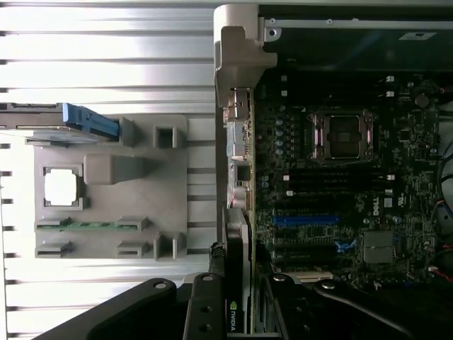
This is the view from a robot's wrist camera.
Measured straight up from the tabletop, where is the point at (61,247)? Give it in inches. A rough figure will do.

about 1 in

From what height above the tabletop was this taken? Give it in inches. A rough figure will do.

about 16 in

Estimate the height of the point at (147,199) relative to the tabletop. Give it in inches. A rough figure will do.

about 0 in

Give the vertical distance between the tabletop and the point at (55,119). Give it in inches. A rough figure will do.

about 6 in

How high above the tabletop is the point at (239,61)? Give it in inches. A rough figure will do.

about 11 in

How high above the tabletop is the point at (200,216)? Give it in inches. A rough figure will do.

about 0 in

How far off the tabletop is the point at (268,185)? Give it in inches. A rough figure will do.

about 1 in

